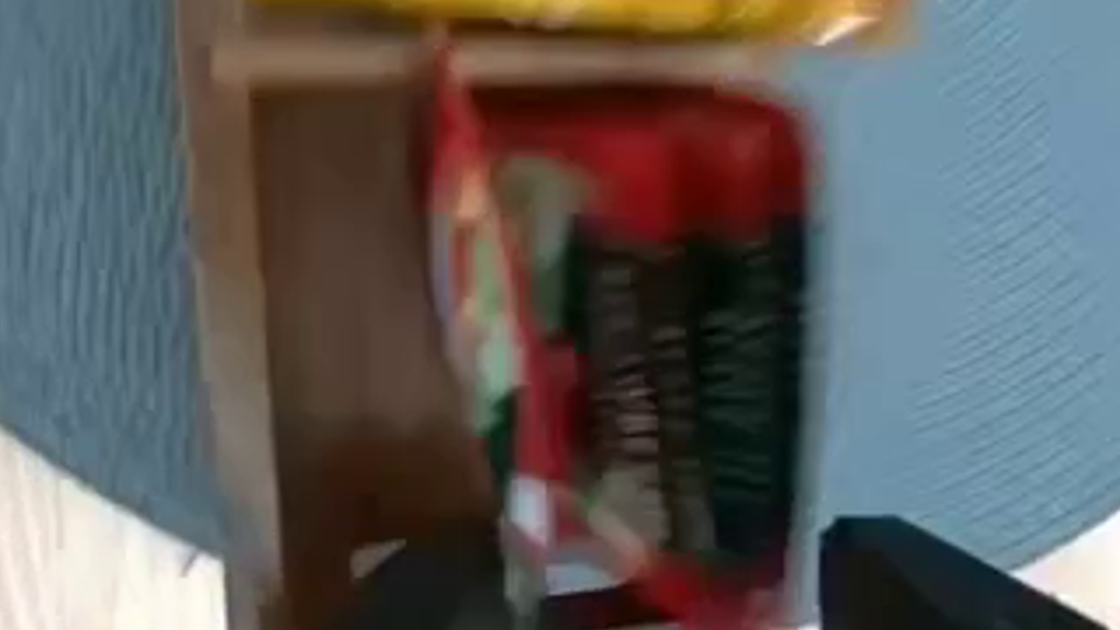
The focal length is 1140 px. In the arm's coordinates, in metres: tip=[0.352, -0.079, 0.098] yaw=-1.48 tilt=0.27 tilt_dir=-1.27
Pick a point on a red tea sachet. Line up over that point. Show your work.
Red tea sachet: at (631, 358)
Where the gripper would land: (576, 436)
Offset right in the image ≈ 0.007 m
Offset up in the image ≈ 0.009 m
Image right, in the arm's axes = (cos(yaw), sin(yaw)) = (cos(-1.48), sin(-1.48)) = (0.091, -0.996)
Image up, in the arm's axes = (-sin(yaw), cos(yaw)) = (0.996, 0.091)
Move = offset right * image right + offset up * image up = 0.007 * (0.091, -0.996) + 0.009 * (0.996, 0.091) = (0.010, -0.006) m
New position = tip + move = (0.352, -0.079) + (0.010, -0.006) = (0.362, -0.085) m
Length of the move = sqrt(0.010^2 + (-0.006)^2) = 0.012 m
Already lined up (within 0.02 m)? 0.012 < 0.02, so yes
